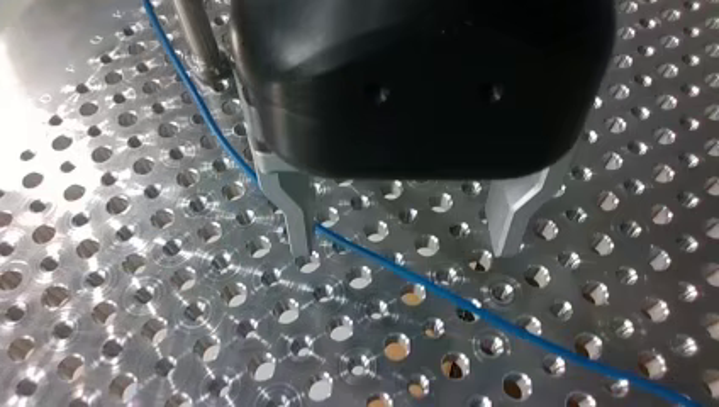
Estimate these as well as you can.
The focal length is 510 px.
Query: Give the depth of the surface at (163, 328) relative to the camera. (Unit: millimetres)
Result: 180 millimetres
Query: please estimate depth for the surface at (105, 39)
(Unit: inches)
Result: 10.0 inches
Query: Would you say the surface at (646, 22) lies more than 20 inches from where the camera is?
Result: No
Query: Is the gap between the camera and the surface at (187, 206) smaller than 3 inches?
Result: No
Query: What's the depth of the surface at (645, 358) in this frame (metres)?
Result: 0.171 metres
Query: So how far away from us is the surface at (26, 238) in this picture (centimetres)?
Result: 19.9 centimetres
